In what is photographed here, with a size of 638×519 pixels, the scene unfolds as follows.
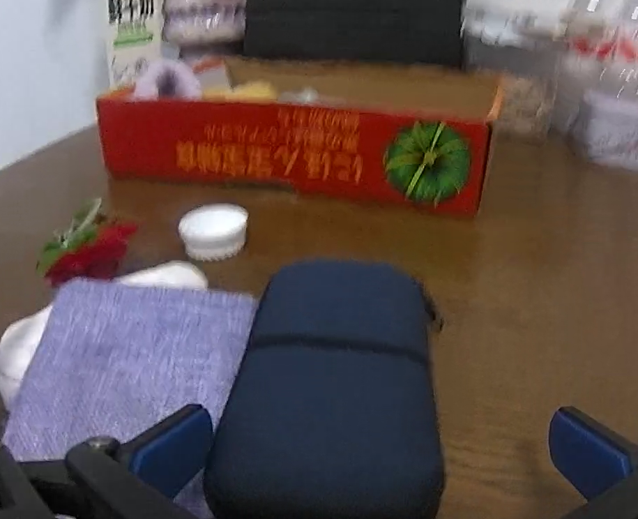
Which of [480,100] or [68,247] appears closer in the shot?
[68,247]

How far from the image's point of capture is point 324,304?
0.664ft

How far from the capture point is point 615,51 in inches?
19.74

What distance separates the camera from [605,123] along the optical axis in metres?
0.466

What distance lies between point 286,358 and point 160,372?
5.4cm

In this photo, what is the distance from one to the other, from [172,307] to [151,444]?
12.0 centimetres

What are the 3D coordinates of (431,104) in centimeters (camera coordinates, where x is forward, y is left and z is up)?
(52.9, -11.7, 16.7)

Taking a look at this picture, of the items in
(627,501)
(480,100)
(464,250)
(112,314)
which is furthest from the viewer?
(480,100)

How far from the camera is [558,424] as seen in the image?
0.386ft

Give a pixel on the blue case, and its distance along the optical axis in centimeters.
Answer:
[331,385], 16.2 centimeters

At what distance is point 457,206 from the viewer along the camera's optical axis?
0.342m

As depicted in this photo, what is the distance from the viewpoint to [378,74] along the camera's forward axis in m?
0.534

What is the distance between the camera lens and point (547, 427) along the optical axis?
18.1 cm

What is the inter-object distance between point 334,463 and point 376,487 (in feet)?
0.044

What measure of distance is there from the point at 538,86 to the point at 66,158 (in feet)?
1.698

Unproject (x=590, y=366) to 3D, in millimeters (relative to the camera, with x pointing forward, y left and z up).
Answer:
(210, -123, -48)

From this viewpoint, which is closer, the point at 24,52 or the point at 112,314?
the point at 112,314

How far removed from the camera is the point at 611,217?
1.155 feet
